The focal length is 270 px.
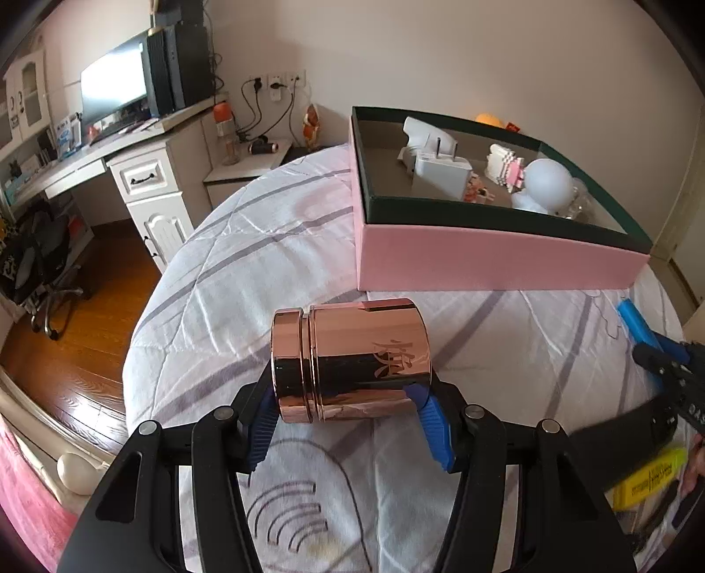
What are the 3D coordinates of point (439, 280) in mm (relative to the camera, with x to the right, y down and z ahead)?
(53, -6, 148)

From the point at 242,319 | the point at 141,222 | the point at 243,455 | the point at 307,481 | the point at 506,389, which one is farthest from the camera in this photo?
the point at 141,222

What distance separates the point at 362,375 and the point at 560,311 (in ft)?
0.50

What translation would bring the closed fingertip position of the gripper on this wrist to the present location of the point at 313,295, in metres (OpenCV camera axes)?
(-0.018, -0.032, 0.018)

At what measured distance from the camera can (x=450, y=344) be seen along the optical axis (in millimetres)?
130

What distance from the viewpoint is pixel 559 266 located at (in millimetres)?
139

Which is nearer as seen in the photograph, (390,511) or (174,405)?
(390,511)

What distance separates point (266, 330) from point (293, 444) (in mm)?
58

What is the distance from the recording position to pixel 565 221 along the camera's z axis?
11.7 centimetres

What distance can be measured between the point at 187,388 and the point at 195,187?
0.97 meters

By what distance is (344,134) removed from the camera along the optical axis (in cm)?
111.8

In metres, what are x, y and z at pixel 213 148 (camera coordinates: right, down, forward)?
(-0.530, -0.563, 0.883)

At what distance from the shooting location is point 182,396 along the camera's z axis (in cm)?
10.5

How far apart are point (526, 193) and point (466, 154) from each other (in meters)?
0.16

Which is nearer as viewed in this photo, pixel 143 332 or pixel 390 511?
pixel 390 511

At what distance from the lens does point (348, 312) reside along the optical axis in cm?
10.2

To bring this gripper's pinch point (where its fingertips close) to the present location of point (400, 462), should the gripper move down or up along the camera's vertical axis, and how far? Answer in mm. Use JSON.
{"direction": "down", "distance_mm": 34}

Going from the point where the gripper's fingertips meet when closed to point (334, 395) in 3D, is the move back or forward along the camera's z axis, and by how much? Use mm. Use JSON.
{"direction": "back", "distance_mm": 42}

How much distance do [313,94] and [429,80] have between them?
52.0 centimetres

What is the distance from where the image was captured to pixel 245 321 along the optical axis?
135mm

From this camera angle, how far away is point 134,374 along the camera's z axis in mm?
111

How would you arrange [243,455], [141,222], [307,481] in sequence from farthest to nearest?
[141,222]
[307,481]
[243,455]

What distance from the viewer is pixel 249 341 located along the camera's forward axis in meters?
0.13

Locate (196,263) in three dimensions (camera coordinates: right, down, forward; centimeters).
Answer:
(-10.2, -1.8, 16.5)

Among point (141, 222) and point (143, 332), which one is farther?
point (141, 222)

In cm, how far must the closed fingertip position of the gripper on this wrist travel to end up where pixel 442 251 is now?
7.4
